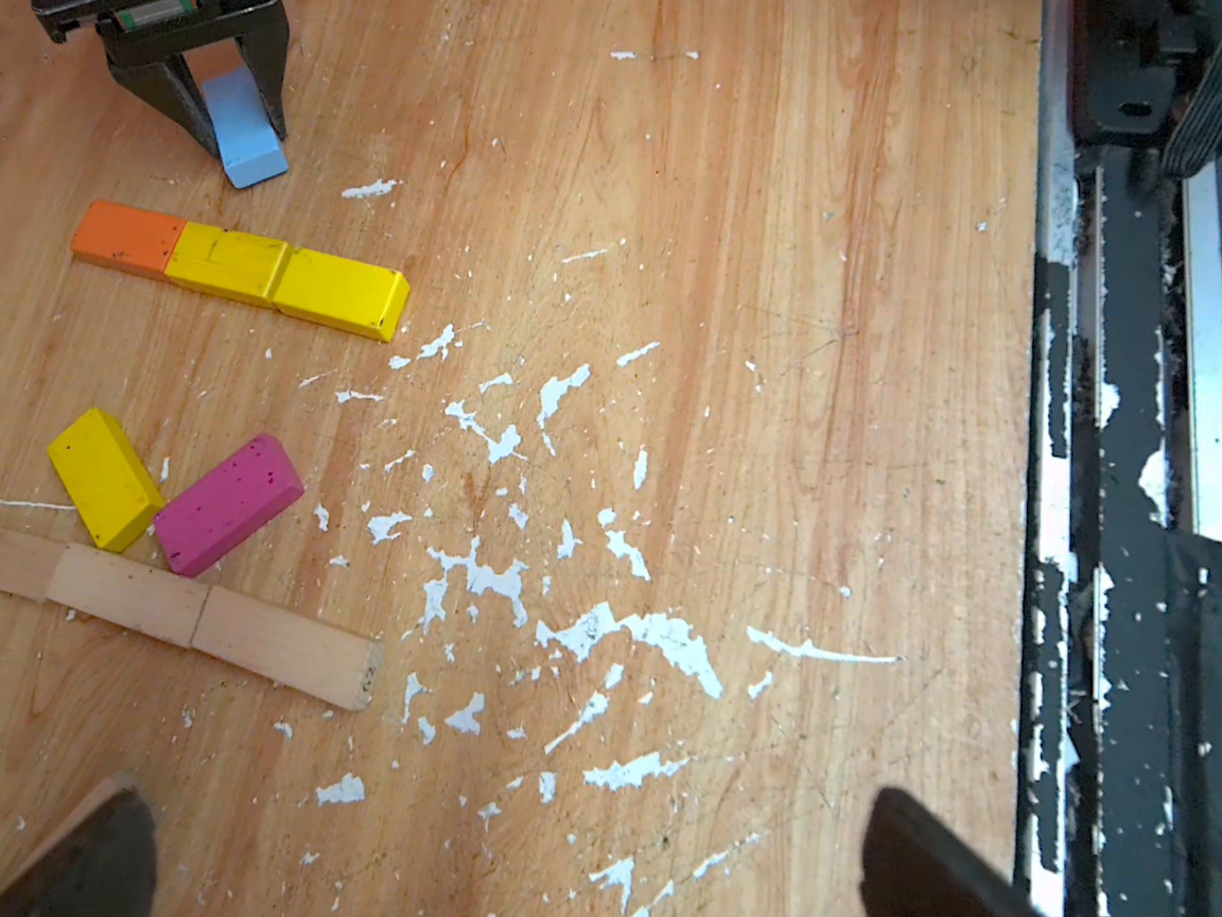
Input: Is the yellow block at (x=116, y=494) narrow enough to fit in the gripper, which opens to 1.9 in?
Output: yes
Input: To get to the magenta block at (x=250, y=485), does the light blue block at (x=250, y=149) need to travel up or down in the frame?
Output: down
Input: Which direction on screen, down or up, brings the light blue block at (x=250, y=149) to the yellow block at (x=116, y=494)?
Output: down
